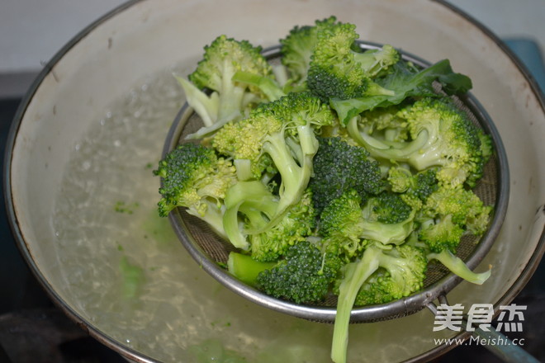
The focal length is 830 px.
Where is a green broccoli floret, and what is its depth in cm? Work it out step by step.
Pixel: (280, 152)
Endpoints: (235, 244), (305, 92)
Size in the image = sqrt((305 - 235)^2 + (244 - 92)^2) = 167 px
Physical size ≈ 9.3 cm
Distance = focal length * physical size / size in the image = 830 * 9.3 / 167 = 46.2 cm
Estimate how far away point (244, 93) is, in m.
0.52
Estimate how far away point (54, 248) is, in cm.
52.9
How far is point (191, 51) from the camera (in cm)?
62.1
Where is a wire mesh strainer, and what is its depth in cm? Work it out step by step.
Pixel: (327, 309)
Endpoints: (181, 240), (503, 215)
Size in the image = sqrt((503 - 181)^2 + (240 - 215)^2) = 323 px
Physical size ≈ 19.1 cm
Distance = focal length * physical size / size in the image = 830 * 19.1 / 323 = 49.1 cm
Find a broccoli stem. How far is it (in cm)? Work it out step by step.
Pixel: (288, 170)
Endpoints: (280, 132), (296, 202)
Size in the image = sqrt((296 - 280)^2 + (202 - 132)^2) = 72 px
Physical size ≈ 4.0 cm
Distance = focal length * physical size / size in the image = 830 * 4.0 / 72 = 46.1 cm
